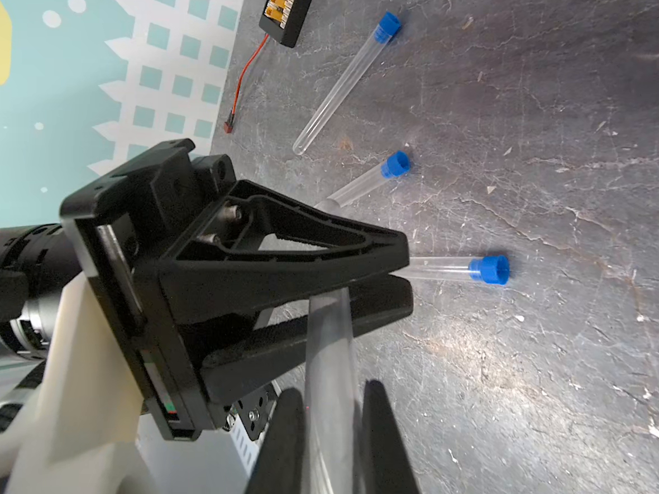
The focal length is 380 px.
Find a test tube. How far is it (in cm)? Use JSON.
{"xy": [388, 25], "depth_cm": 30.9}
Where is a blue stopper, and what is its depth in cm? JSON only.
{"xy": [396, 167], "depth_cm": 29.3}
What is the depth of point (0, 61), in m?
0.488
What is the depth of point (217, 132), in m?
0.591
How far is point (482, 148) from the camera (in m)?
0.252
